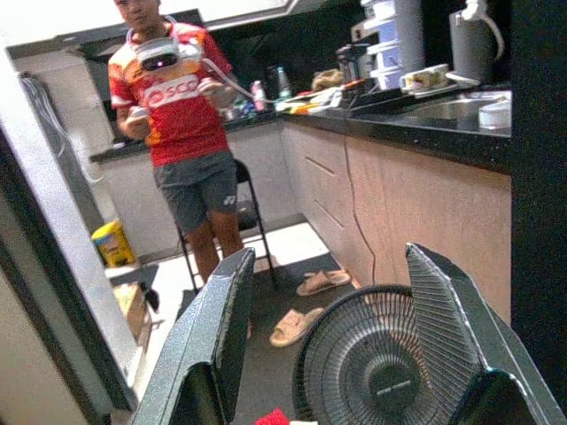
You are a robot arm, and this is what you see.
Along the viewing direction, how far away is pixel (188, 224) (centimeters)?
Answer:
145
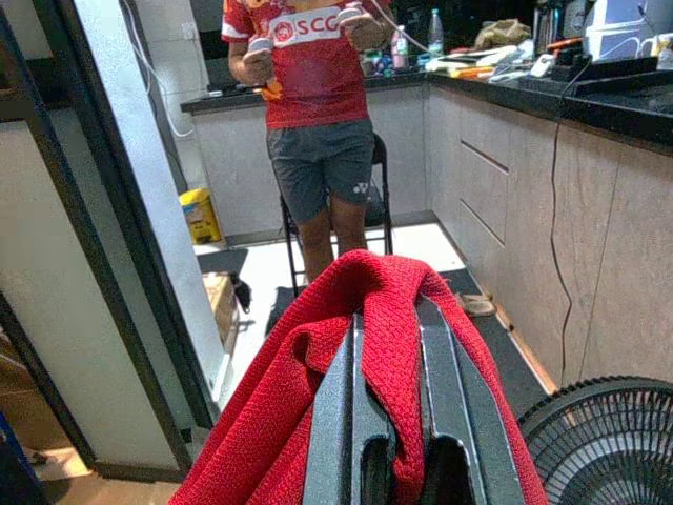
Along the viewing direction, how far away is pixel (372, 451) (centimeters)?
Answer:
7
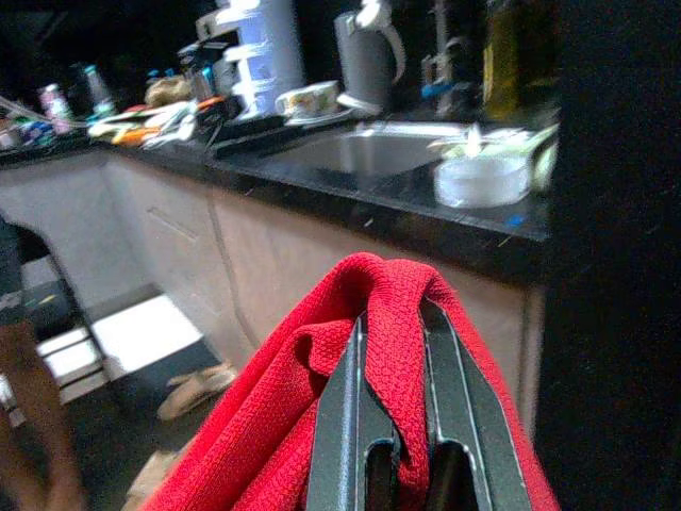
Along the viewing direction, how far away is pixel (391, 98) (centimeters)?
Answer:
103
